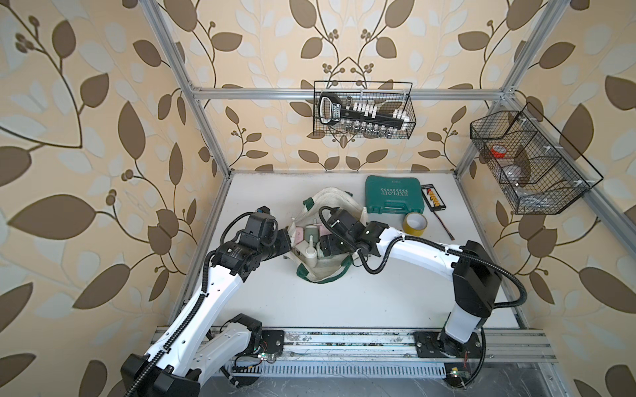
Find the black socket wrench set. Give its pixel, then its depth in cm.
(357, 118), 86.6 cm
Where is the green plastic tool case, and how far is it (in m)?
(385, 195), 1.067 m
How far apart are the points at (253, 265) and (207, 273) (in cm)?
9.2
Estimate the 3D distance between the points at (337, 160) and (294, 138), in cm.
23.8
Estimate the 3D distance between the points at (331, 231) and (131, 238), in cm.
55.6
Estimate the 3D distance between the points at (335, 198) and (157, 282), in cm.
63.8
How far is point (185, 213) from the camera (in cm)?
92.8
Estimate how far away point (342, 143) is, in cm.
113.0
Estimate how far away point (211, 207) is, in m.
1.145
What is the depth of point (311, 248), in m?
0.846
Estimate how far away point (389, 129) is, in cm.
87.2
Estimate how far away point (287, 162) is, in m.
1.216
